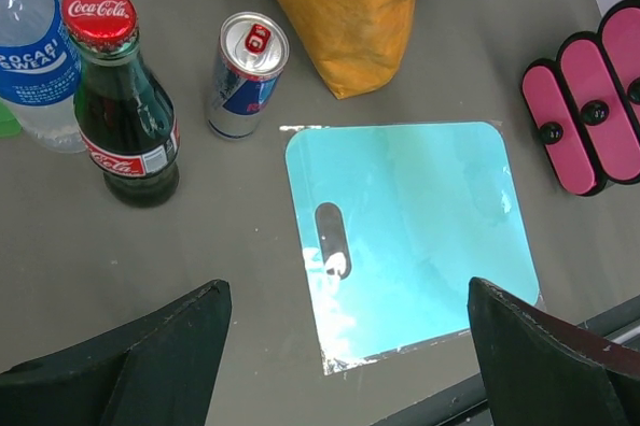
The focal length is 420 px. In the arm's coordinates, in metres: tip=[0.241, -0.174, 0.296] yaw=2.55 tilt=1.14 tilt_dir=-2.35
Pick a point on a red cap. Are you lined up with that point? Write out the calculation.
Red cap: pixel (98, 12)
Going straight down, the gripper lands at: (238, 317)
Offset right in the picture ≈ -0.097 m
Offset up in the picture ≈ 0.110 m
Picture right, in the arm's axes = (cos(yaw), sin(yaw)) = (cos(2.55), sin(2.55)) = (-0.830, 0.558)
Picture up, in the arm's axes = (-sin(yaw), cos(yaw)) = (-0.558, -0.830)
Move = offset right × picture right + offset up × picture up = -0.097 × (-0.830, 0.558) + 0.110 × (-0.558, -0.830) = (0.019, -0.145) m
New position = tip + move = (0.241, -0.174) + (0.019, -0.145) = (0.260, -0.319) m
Distance to move = √(0.019² + (-0.145)²) = 0.146 m
Lined up (within 0.02 m)? 0.146 ≥ 0.02, so no
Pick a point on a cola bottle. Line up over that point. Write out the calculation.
Cola bottle: pixel (122, 107)
Going straight down, the gripper lands at: (238, 317)
Offset right in the picture ≈ -0.093 m
Offset up in the picture ≈ 0.101 m
Picture right, in the arm's axes = (cos(yaw), sin(yaw)) = (cos(2.55), sin(2.55)) = (-0.830, 0.558)
Picture up, in the arm's axes = (-sin(yaw), cos(yaw)) = (-0.558, -0.830)
Move = offset right × picture right + offset up × picture up = -0.093 × (-0.830, 0.558) + 0.101 × (-0.558, -0.830) = (0.021, -0.136) m
New position = tip + move = (0.241, -0.174) + (0.021, -0.136) = (0.262, -0.310) m
Distance to move = √(0.021² + (-0.136)²) = 0.138 m
Lined up already (within 0.02 m)? 0.138 ≥ 0.02, so no
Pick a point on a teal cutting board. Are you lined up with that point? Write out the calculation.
Teal cutting board: pixel (423, 219)
Going straight down, the gripper lands at: (238, 317)
Offset right in the picture ≈ 0.207 m
Offset up in the picture ≈ 0.116 m
Picture right, in the arm's axes = (cos(yaw), sin(yaw)) = (cos(2.55), sin(2.55)) = (-0.830, 0.558)
Picture up, in the arm's axes = (-sin(yaw), cos(yaw)) = (-0.558, -0.830)
Move = offset right × picture right + offset up × picture up = 0.207 × (-0.830, 0.558) + 0.116 × (-0.558, -0.830) = (-0.237, 0.019) m
New position = tip + move = (0.241, -0.174) + (-0.237, 0.019) = (0.004, -0.155) m
Distance to move = √((-0.237)² + 0.019²) = 0.238 m
Lined up (within 0.02 m)? 0.238 ≥ 0.02, so no
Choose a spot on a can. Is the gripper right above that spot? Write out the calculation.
Can: pixel (254, 44)
Going straight down, the gripper lands at: (238, 317)
Offset right in the picture ≈ -0.020 m (measured parallel to the ground, though from here the point appears right of the landing spot)
Offset up in the picture ≈ 0.194 m
Picture right, in the arm's axes = (cos(yaw), sin(yaw)) = (cos(2.55), sin(2.55)) = (-0.830, 0.558)
Picture up, in the arm's axes = (-sin(yaw), cos(yaw)) = (-0.558, -0.830)
Move = offset right × picture right + offset up × picture up = -0.020 × (-0.830, 0.558) + 0.194 × (-0.558, -0.830) = (-0.092, -0.172) m
New position = tip + move = (0.241, -0.174) + (-0.092, -0.172) = (0.149, -0.346) m
Distance to move = √((-0.092)² + (-0.172)²) = 0.195 m
Lined up (within 0.02 m)? 0.195 ≥ 0.02, so no
